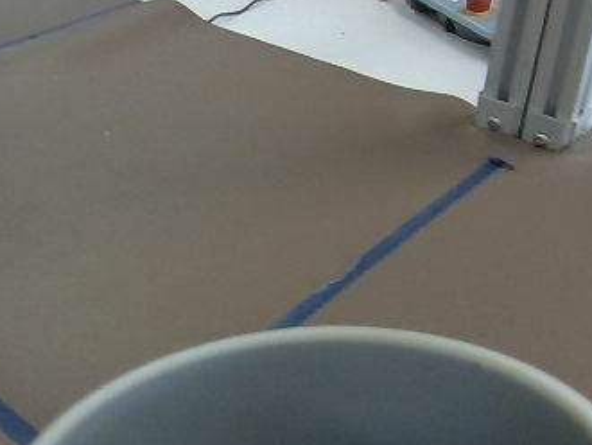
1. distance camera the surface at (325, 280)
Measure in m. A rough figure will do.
0.44 meters.
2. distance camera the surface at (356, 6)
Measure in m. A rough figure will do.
1.08 meters.
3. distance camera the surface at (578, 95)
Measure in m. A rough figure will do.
0.52 meters.
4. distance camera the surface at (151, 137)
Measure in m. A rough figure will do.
0.56 meters.
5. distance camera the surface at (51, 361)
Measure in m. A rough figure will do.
0.37 meters.
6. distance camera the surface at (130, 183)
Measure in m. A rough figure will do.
0.51 meters.
